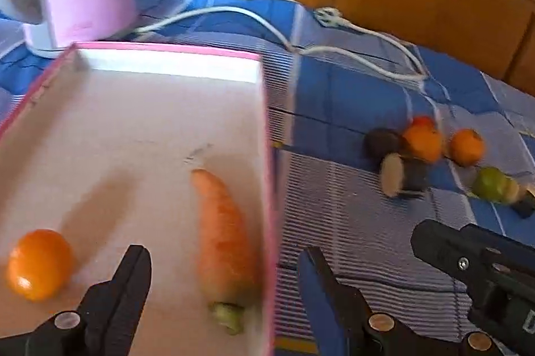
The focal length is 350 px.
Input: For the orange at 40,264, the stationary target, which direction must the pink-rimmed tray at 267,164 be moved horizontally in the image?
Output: left
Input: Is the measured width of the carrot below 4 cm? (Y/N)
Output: Y.
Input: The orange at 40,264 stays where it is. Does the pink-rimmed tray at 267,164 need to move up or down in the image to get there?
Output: down
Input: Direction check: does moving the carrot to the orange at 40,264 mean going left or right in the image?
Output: left
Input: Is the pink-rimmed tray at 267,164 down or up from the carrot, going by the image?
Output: up
